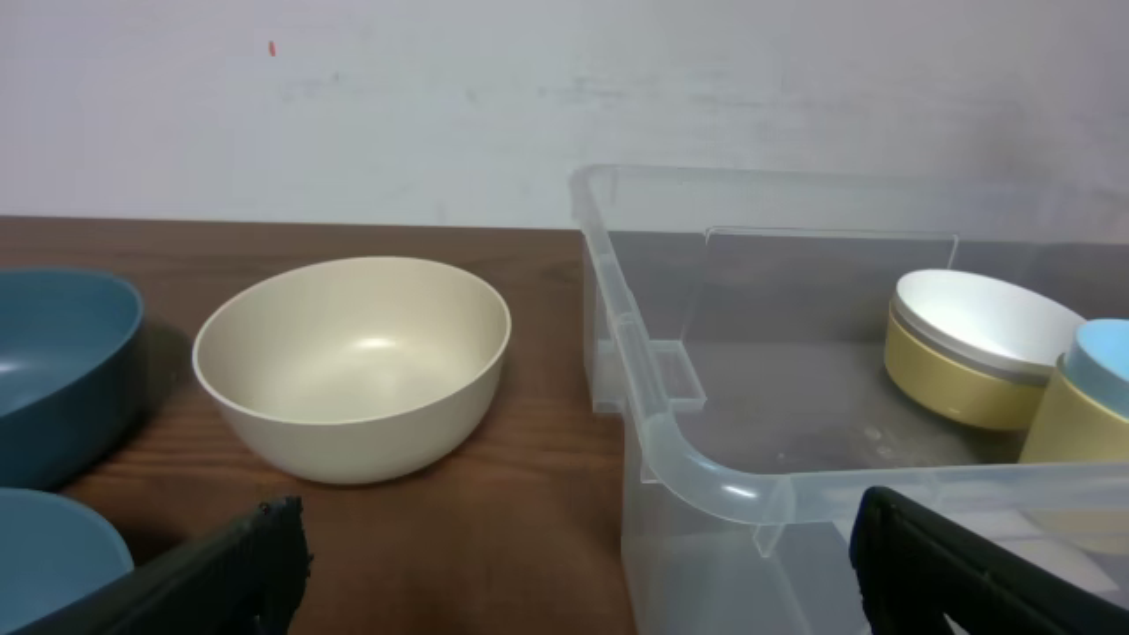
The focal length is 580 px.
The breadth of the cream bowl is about 6 inches.
